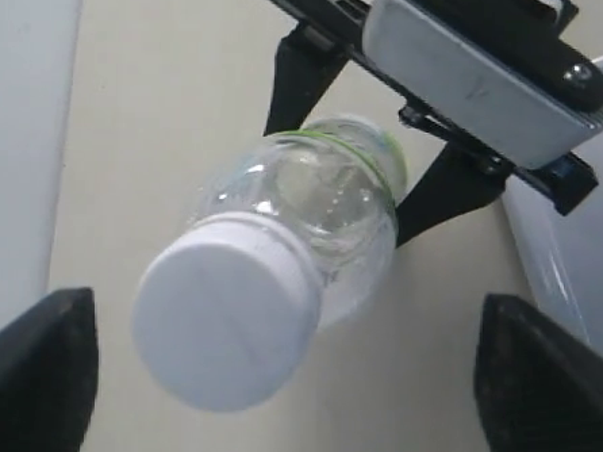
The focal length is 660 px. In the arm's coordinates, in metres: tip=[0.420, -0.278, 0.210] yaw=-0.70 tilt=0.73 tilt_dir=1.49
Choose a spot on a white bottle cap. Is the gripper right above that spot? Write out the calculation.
White bottle cap: at (230, 295)
Where the gripper would land: (509, 323)
Error right in the image ≈ -0.018 m
Error up in the image ≈ 0.009 m
Image right, in the arm's axes = (cos(yaw), sin(yaw)) = (cos(-0.70), sin(-0.70)) = (0.765, -0.644)
Image up, in the arm's axes = (-sin(yaw), cos(yaw)) = (0.644, 0.765)
Move = error right * image right + error up * image up = -0.018 * (0.765, -0.644) + 0.009 * (0.644, 0.765) = (-0.008, 0.018) m
New position = tip + move = (0.420, -0.278) + (-0.008, 0.018) = (0.412, -0.260) m
Distance to move = sqrt((-0.008)^2 + 0.018^2) = 0.01970 m
Lined up (within 0.02 m)? 0.01970 < 0.02, so yes
